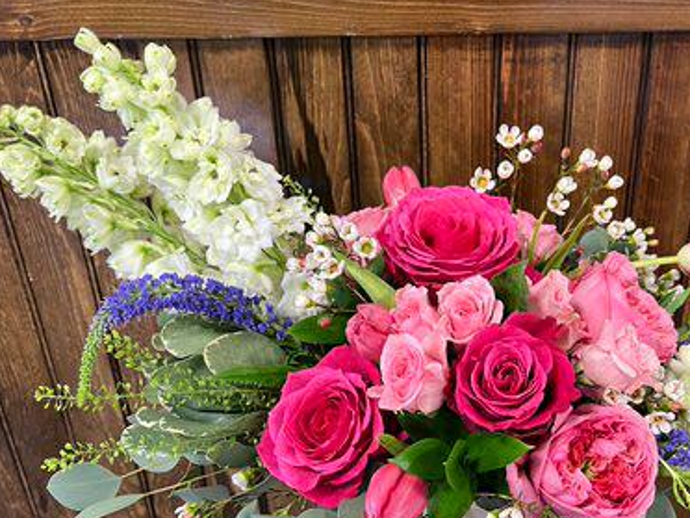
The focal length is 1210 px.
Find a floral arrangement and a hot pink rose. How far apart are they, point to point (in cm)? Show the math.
Floral arrangement: at (433, 379), depth ≈ 61.6 cm
Hot pink rose: at (325, 429), depth ≈ 61.7 cm
Gap in the image plane ≈ 6.0 cm
Depth gap = 61.7 − 61.6 = 0.1 cm
Total distance = √(gap in the image plane² + depth gap²) = √(6.0² + 0.1²) = 6.0 cm
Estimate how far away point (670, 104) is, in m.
0.831
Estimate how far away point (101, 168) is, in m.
0.672
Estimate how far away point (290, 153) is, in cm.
84.5
